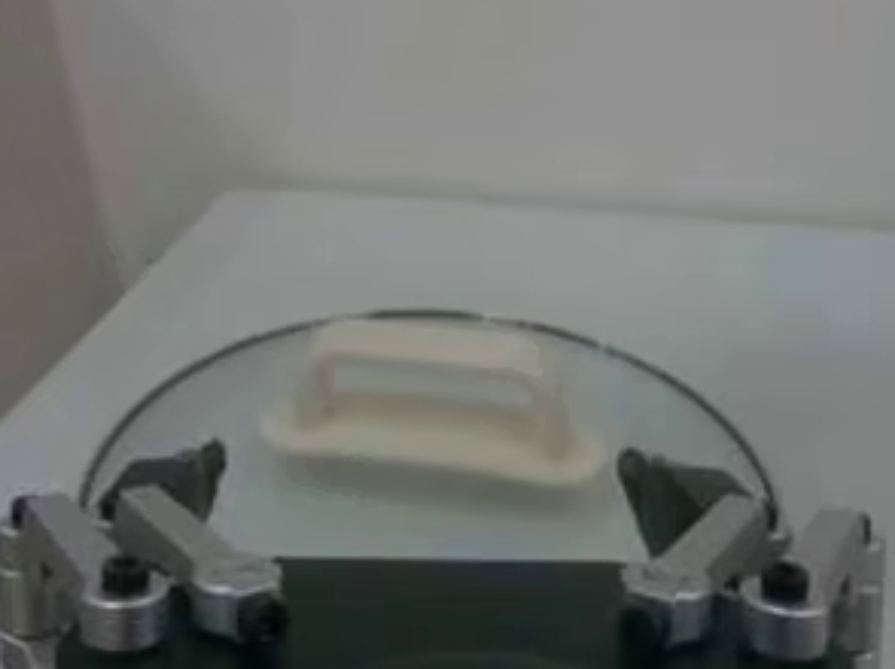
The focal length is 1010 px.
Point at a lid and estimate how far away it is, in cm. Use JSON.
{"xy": [427, 430], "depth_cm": 39.1}
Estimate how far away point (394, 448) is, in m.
0.386
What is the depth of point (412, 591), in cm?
15.8
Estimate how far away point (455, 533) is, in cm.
38.3
